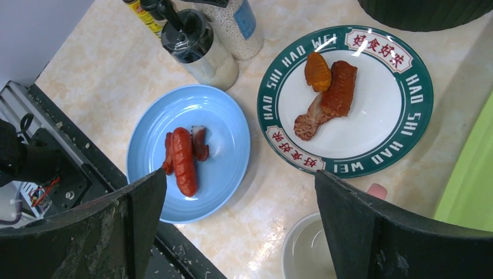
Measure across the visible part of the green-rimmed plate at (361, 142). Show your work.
Real size ≈ 19.8 cm
Opposite edges: (257, 101), (432, 101)
Apparent size = 432 − 257 = 175 px
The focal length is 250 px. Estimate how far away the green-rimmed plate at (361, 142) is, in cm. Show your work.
Distance from the camera = focal length × real size / apparent size = 250 × 19.8 / 175 = 28.3 cm
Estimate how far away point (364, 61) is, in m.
0.320
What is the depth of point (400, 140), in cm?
27.4
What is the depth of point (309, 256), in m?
0.241
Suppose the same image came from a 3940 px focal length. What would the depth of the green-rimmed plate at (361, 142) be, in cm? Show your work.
Distance from the camera = focal length × real size / apparent size = 3940 × 19.8 / 175 = 445.8 cm
